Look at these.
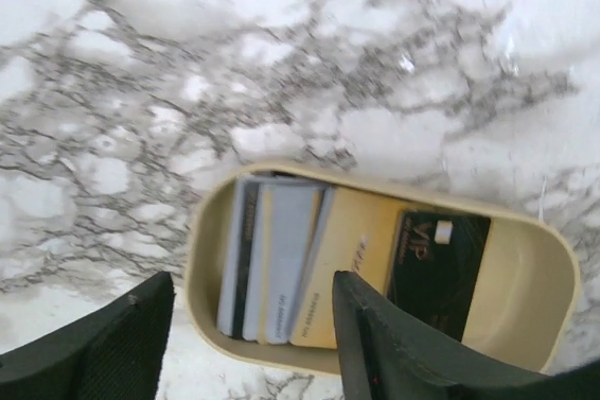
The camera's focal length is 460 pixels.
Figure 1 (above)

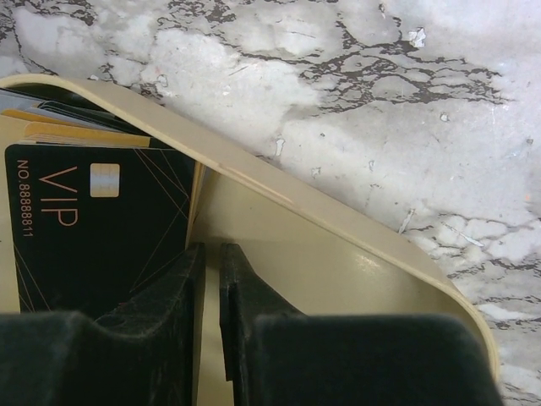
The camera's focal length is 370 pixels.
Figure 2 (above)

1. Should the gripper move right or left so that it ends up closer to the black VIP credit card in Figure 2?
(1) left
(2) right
(1)
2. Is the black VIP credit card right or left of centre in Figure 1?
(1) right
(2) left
(1)
